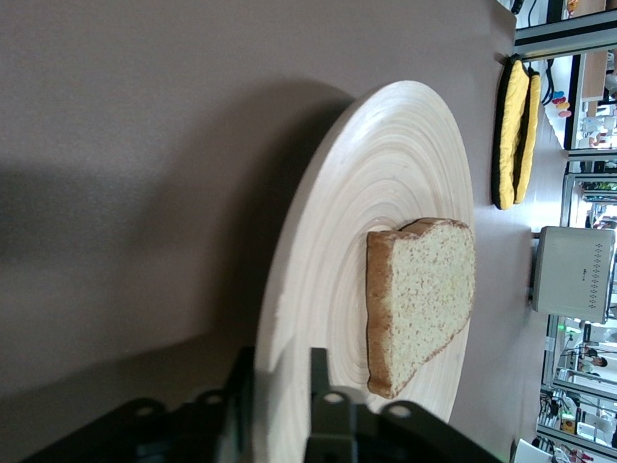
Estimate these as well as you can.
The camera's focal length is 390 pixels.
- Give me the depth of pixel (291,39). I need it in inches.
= 8.3
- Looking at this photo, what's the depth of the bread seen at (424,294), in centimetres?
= 29.0
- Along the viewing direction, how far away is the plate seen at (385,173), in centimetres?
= 25.3
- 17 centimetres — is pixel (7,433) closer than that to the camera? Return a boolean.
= true
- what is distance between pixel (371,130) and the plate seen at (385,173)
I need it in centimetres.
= 4.6
